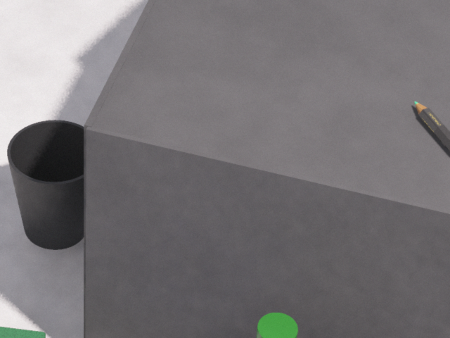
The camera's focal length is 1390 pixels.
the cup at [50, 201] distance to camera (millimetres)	1265
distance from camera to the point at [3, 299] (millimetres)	1275
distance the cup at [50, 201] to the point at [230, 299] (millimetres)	234
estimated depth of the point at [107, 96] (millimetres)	1060
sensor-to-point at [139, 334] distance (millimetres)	1174
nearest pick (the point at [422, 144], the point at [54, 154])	point at [422, 144]
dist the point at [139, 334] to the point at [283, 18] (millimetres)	290
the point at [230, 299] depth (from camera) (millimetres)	1115
